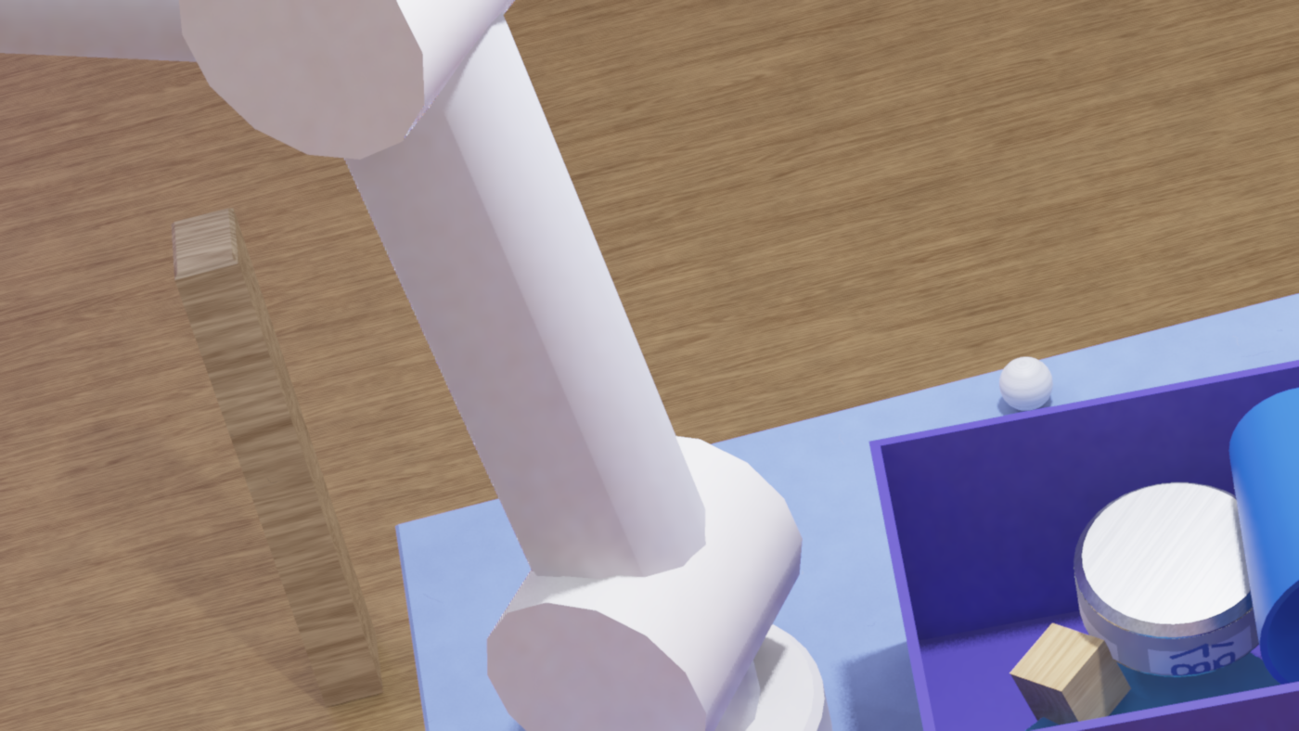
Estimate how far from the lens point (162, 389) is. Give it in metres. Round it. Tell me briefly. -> Around 3.3 m.
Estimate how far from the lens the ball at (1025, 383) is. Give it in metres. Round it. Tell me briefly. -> Around 1.5 m.
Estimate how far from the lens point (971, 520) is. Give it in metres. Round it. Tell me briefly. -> Around 1.4 m.
